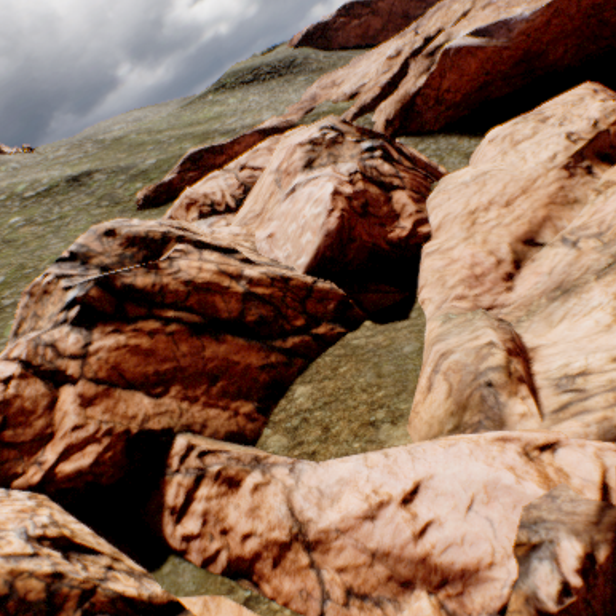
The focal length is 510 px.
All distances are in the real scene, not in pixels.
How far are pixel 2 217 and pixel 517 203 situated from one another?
4731 centimetres

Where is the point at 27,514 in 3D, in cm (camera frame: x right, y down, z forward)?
(-770, 569, 1383)

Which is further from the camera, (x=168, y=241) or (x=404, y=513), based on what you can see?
(x=168, y=241)

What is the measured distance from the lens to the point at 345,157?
1142 inches

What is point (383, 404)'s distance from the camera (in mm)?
17819

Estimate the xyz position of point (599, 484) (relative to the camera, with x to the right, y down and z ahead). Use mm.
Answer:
(6251, 3795, 10822)

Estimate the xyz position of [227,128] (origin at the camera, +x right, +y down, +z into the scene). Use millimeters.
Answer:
(-9166, -20338, 58925)

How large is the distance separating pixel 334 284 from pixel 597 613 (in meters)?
15.8

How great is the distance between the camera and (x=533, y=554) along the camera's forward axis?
33.9 feet

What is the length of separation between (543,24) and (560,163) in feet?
68.1

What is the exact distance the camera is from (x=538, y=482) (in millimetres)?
11456

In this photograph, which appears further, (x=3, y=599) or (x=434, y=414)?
(x=434, y=414)

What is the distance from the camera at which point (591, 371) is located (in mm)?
14363

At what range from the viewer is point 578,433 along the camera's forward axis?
12.3 metres

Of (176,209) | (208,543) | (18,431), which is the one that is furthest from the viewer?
(176,209)

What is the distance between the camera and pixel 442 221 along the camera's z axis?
2510 centimetres

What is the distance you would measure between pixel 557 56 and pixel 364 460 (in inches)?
1594

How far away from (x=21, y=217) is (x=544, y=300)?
47671 millimetres

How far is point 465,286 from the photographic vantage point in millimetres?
21268

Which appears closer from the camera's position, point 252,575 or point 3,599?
point 3,599

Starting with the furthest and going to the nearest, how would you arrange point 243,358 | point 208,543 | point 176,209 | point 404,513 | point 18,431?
point 176,209 → point 243,358 → point 18,431 → point 208,543 → point 404,513

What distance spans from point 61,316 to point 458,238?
17.1 m

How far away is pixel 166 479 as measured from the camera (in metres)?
16.2
